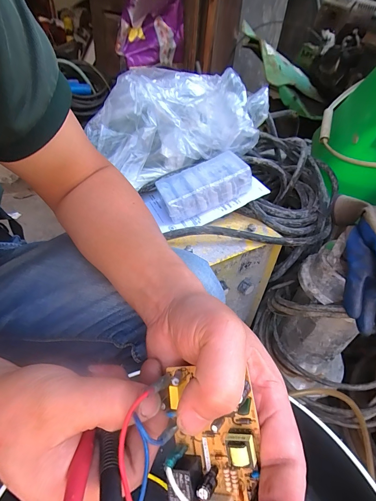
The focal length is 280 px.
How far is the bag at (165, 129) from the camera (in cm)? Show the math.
Edges: (95, 146), (267, 88)
Actual size: about 32.9 cm
Size in pixels = sqrt((267 - 95)^2 + (146 - 88)^2) = 182 px
Distance = focal length * actual size / size in pixels = 280 * 32.9 / 182 = 50.6 cm
